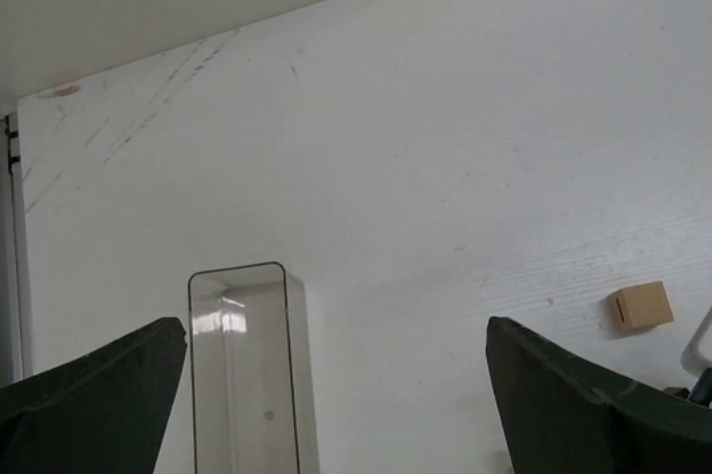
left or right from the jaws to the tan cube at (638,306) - Right
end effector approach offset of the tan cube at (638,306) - 5 in
